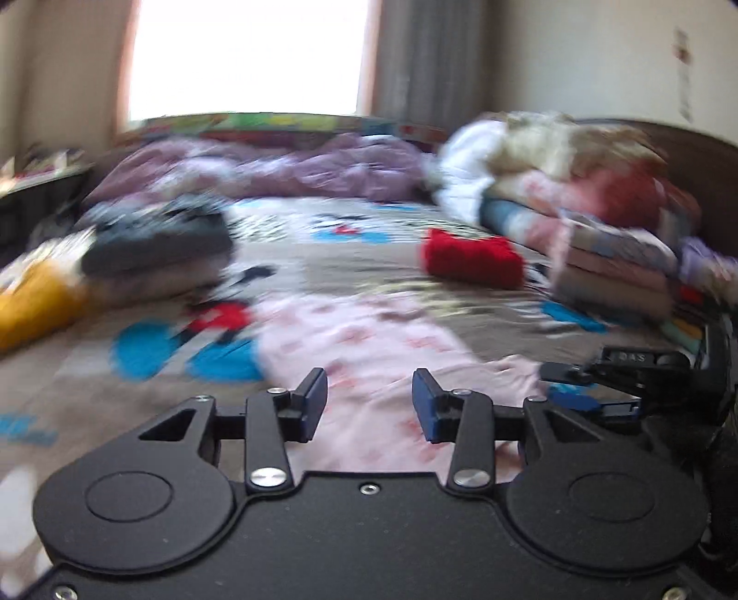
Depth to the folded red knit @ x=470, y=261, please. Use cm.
57.5
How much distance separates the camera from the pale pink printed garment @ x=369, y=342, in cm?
37.3
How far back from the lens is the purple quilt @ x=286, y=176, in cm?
138.2
